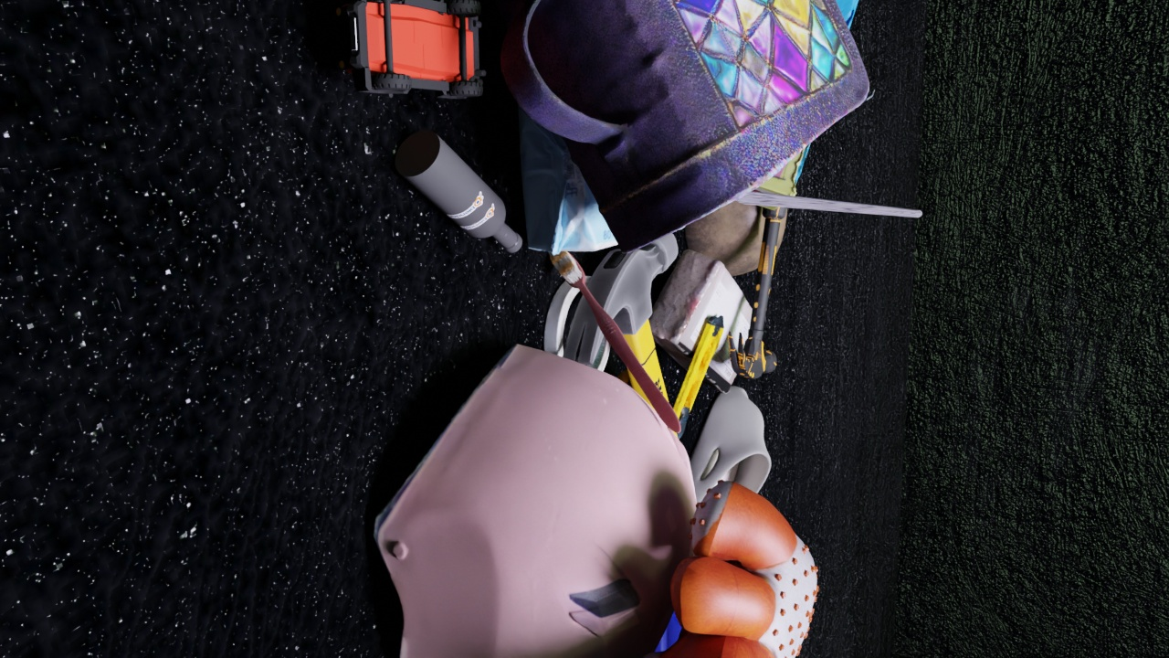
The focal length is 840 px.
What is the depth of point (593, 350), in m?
0.708
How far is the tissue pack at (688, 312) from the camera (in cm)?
85.6
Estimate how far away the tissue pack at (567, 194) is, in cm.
61.7
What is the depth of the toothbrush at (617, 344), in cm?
57.2
